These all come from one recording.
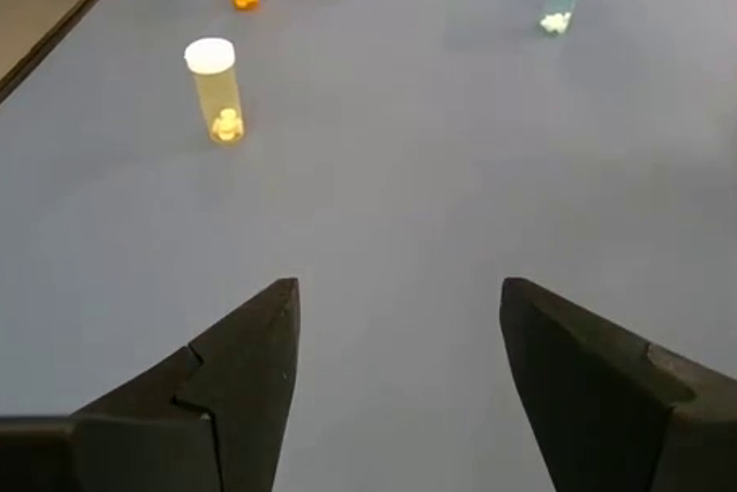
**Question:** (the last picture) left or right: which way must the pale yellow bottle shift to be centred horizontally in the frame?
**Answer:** right

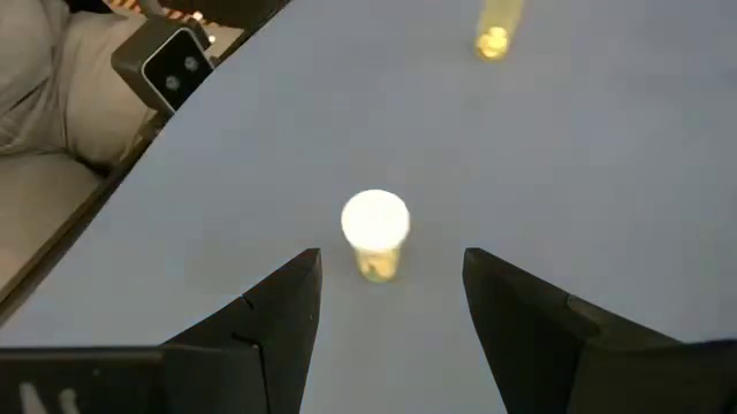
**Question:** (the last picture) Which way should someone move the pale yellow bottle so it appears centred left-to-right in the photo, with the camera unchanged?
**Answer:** left

